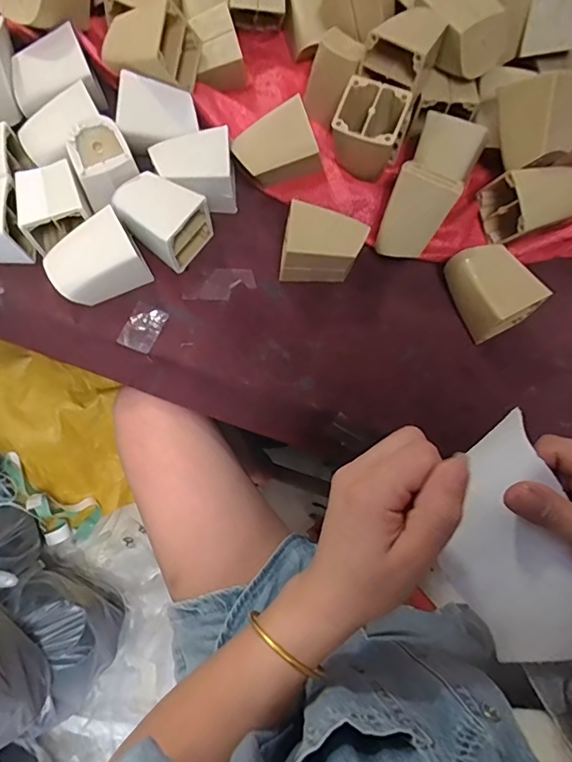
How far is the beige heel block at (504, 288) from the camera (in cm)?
46.1
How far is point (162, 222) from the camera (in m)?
0.440
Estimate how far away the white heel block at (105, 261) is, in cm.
45.9
